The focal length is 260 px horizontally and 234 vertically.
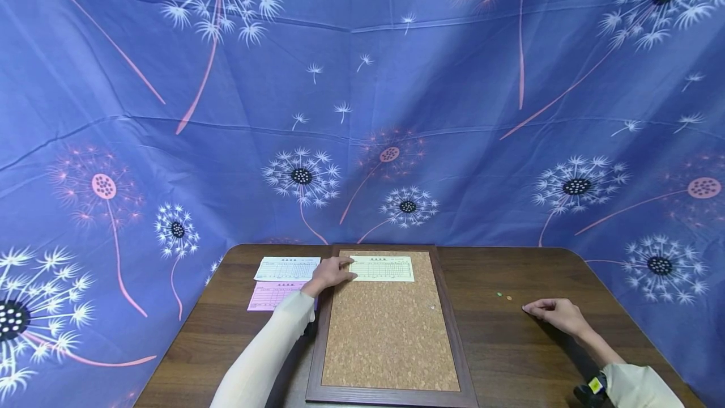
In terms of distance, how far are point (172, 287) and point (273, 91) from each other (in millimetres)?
494

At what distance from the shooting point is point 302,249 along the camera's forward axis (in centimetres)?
80.3

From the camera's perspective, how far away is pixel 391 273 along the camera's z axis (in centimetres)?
68.8

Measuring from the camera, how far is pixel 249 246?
2.668ft

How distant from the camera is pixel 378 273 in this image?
0.69 meters

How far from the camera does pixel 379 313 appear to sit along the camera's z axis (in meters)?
0.60

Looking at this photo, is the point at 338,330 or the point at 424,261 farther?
the point at 424,261

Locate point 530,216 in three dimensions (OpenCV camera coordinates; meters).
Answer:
(0.459, 0.035, 0.691)

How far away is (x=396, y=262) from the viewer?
71.9 centimetres

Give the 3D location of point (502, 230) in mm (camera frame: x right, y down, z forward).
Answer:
(405, 79, 727)

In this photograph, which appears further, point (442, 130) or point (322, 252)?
point (322, 252)

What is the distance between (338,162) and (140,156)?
378 mm

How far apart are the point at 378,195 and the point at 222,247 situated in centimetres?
48.7

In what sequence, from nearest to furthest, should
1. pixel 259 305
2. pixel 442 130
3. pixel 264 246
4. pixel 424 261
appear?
pixel 442 130
pixel 259 305
pixel 424 261
pixel 264 246

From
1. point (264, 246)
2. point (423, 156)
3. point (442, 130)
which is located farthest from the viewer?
point (264, 246)

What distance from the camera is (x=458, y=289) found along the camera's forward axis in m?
0.67

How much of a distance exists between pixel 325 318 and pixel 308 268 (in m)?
0.18

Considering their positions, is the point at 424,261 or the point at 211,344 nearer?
the point at 211,344

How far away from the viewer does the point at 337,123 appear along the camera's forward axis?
0.50 m

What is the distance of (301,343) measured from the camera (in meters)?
0.56

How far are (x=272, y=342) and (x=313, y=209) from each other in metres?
0.34

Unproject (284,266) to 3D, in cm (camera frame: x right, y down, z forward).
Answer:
(-20.1, 19.3, 73.7)

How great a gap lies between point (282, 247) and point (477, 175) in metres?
0.58
